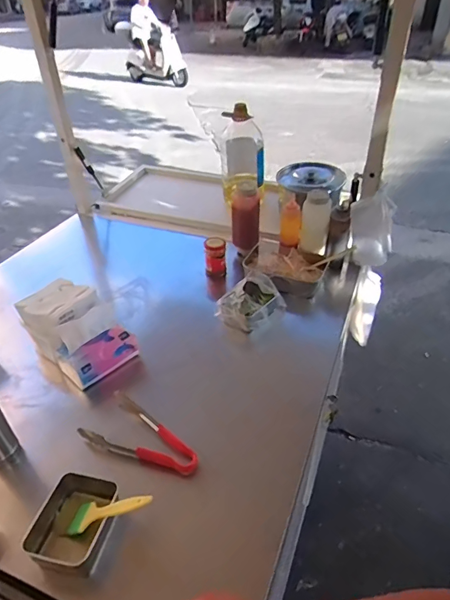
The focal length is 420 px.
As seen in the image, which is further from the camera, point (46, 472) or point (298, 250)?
point (298, 250)

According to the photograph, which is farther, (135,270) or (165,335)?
(135,270)

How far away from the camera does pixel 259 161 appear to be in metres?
1.48

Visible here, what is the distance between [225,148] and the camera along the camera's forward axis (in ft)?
4.73

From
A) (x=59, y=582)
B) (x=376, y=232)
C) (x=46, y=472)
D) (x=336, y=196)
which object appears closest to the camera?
(x=59, y=582)

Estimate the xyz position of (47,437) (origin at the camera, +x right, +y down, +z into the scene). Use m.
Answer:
(-0.363, 0.283, 0.853)

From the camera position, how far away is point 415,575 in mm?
1384

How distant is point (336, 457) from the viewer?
1.72 metres

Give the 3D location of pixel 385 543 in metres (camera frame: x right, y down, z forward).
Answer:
(0.569, 0.865, 1.466)

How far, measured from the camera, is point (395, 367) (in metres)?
2.11

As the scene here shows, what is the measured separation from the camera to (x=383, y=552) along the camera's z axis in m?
1.44

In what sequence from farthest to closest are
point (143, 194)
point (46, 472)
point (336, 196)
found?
1. point (143, 194)
2. point (336, 196)
3. point (46, 472)

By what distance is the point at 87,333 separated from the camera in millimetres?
912

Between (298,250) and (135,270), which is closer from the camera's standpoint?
(298,250)

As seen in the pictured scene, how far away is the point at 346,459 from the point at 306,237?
100.9 centimetres

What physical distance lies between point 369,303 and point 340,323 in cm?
14.5

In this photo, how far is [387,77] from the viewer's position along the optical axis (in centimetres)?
96.9

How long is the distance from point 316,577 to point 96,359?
1072 millimetres

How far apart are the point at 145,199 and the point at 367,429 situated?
52.41 inches

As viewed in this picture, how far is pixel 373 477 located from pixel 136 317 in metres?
1.19

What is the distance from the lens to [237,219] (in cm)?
123.7

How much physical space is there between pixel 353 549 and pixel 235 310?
1.02 meters

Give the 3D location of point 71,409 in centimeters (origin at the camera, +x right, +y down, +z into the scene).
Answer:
(-32.7, 23.2, 88.7)
